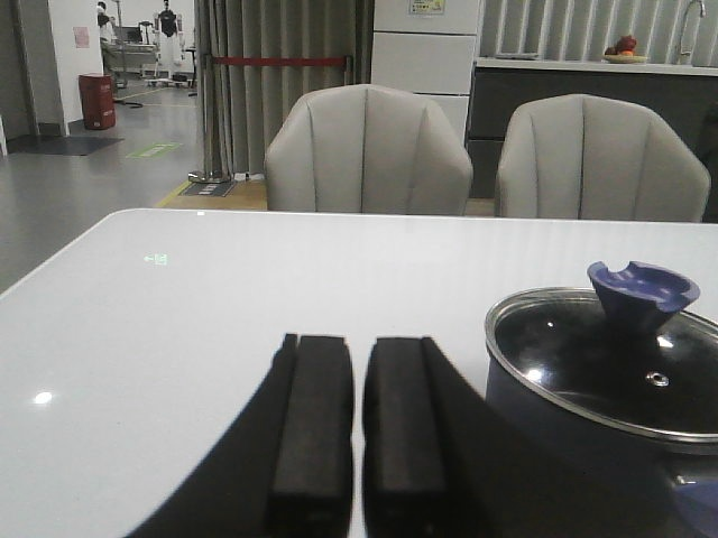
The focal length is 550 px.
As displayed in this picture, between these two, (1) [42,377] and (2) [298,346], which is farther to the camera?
(1) [42,377]

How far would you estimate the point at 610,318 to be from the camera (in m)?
0.33

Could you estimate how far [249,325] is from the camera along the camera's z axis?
0.53m

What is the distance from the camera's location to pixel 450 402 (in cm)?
8.5

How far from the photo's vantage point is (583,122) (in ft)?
4.19

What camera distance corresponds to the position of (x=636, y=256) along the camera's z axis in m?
0.74

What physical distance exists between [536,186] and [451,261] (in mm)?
629

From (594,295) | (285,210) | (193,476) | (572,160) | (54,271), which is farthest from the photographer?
(572,160)

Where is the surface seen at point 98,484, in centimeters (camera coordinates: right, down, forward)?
(-15.9, 14.6, 33.6)

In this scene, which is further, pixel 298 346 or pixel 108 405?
pixel 108 405

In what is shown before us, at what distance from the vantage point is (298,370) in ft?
0.32

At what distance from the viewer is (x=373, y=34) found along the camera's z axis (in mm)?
2633

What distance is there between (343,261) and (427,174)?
59.1 cm

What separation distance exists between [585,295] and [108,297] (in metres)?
0.45

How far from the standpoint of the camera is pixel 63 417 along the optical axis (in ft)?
1.28

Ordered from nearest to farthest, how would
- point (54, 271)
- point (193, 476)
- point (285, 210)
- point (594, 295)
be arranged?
point (193, 476) < point (594, 295) < point (54, 271) < point (285, 210)

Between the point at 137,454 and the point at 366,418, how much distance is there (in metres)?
0.32

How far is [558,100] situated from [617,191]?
9.85 inches

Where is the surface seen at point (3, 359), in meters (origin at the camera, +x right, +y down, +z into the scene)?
(-0.293, 0.095, 0.456)

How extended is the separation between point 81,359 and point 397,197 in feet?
2.92

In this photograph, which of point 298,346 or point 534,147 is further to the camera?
point 534,147

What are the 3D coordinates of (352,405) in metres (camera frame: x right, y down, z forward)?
(-0.001, 0.027, 0.092)

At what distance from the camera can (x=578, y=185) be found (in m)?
1.28
